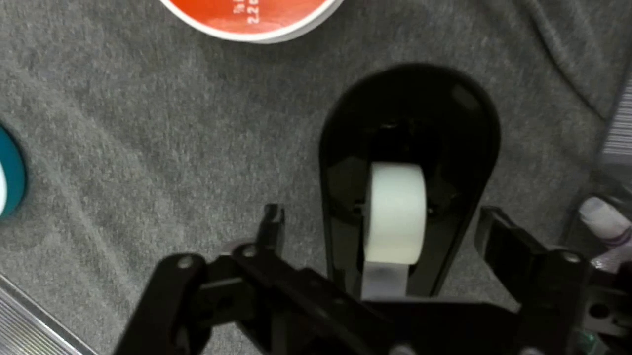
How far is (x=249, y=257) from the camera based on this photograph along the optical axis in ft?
0.368

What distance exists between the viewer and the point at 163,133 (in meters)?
0.203

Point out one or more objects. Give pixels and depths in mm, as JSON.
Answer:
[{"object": "tape dispenser", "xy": [410, 109], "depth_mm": 169}, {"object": "white tape roll", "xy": [396, 217], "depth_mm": 154}]

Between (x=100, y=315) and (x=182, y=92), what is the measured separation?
171 mm

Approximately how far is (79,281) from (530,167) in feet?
0.937

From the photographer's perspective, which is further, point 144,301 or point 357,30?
point 357,30

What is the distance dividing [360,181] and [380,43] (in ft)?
0.225

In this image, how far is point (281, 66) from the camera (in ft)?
0.608

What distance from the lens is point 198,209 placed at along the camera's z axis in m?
0.218

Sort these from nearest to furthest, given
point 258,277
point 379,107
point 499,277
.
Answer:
1. point 258,277
2. point 499,277
3. point 379,107

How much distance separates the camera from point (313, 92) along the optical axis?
7.42 inches

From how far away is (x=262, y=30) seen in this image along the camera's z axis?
0.505 feet

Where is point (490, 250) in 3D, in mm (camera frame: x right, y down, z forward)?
(72, 29, 150)

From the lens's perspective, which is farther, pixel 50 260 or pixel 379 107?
pixel 50 260

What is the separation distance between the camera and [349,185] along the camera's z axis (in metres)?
0.188

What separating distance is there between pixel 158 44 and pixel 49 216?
13.3 cm

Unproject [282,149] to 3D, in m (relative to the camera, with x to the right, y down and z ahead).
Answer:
(-0.019, -0.017, 0.200)

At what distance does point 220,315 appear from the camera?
4.45 inches
